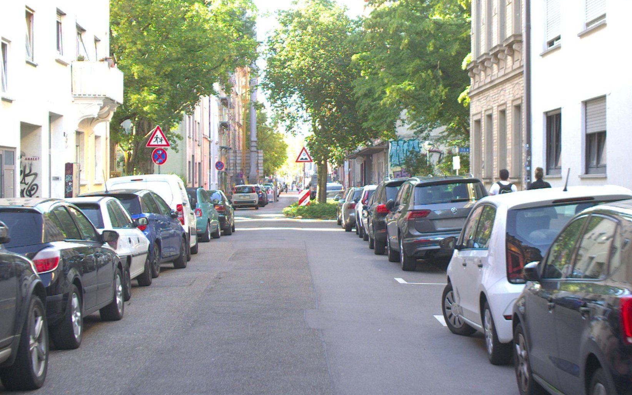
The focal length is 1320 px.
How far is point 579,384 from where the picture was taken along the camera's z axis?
7831 mm

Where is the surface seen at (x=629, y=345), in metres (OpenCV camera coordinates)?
(1.61, 0.75, 6.77)

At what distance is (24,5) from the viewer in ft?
97.1

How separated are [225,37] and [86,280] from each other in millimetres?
38282

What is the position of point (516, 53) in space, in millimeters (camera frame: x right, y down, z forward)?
(5239, -3733, 34489)

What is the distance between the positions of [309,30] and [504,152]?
933 inches

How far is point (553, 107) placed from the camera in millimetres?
29846

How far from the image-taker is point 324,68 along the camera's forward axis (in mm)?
58884

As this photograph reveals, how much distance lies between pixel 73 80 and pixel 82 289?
80.8 ft

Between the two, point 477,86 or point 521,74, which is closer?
point 521,74

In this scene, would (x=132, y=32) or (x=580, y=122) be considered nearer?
(x=580, y=122)

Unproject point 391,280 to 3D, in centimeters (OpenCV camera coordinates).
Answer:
(119, 129, 2064)

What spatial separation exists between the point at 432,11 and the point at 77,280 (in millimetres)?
37950

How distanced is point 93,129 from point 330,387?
30957 millimetres

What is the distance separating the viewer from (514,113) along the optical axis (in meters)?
35.8

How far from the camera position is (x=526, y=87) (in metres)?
33.5

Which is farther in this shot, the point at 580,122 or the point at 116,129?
the point at 116,129

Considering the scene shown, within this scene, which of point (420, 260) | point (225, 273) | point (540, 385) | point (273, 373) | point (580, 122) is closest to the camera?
point (540, 385)

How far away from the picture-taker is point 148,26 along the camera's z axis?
50.0 m

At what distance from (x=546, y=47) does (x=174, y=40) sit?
2706cm

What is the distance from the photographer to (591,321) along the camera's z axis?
6.86m

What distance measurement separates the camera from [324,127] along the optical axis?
64181 mm

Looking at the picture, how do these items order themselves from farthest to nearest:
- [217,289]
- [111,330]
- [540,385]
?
[217,289]
[111,330]
[540,385]
